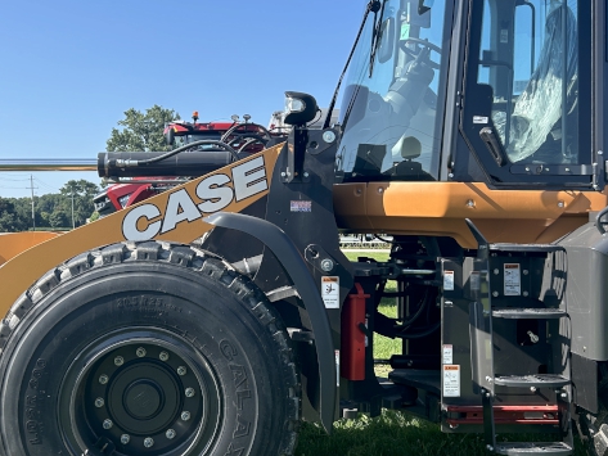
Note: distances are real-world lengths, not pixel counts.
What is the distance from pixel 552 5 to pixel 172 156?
2150 millimetres

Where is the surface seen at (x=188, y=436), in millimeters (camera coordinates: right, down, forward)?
(-501, 897, 2828)

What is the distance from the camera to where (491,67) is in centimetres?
327

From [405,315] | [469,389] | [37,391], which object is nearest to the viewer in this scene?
[37,391]

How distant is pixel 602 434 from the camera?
3.08m

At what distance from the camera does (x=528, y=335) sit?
3.31 meters

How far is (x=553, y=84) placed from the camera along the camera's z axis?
3.33 meters

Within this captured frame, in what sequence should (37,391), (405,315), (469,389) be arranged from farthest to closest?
1. (405,315)
2. (469,389)
3. (37,391)

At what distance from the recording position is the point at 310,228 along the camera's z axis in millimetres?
3182

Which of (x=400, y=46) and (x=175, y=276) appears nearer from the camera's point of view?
(x=175, y=276)

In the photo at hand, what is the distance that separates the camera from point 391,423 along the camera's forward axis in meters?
4.51

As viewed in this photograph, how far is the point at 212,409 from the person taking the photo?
2.79m

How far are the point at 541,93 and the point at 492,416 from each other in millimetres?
1603

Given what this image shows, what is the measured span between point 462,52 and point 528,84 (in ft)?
1.28

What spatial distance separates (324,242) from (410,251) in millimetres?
901

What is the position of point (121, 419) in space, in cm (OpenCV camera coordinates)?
(-79, 82, 281)

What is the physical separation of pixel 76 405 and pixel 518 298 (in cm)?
211

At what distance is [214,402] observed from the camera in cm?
279

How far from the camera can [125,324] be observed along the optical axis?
2.76 metres

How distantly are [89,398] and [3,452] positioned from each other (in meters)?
0.39

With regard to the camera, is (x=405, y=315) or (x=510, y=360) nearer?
(x=510, y=360)

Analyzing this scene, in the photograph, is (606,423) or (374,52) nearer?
(606,423)

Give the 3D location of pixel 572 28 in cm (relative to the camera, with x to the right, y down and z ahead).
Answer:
(135, -101, 333)
